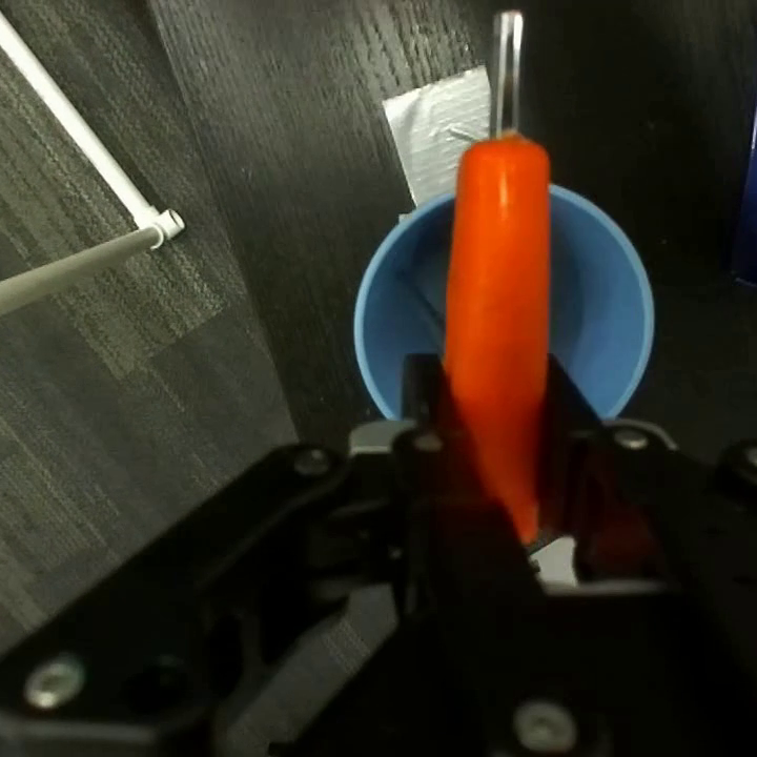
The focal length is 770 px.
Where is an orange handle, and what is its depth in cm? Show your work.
Pixel: (499, 264)
Edge pixels: (446, 335), (548, 339)
Apparent size = √((548 - 446)² + (339 - 335)²) = 102 px
Actual size ≈ 2.1 cm
Distance from the camera = focal length × actual size / apparent size = 770 × 2.1 / 102 = 15.9 cm
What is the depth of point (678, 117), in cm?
34.1
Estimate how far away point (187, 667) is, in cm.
8.3
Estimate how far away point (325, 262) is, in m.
0.364
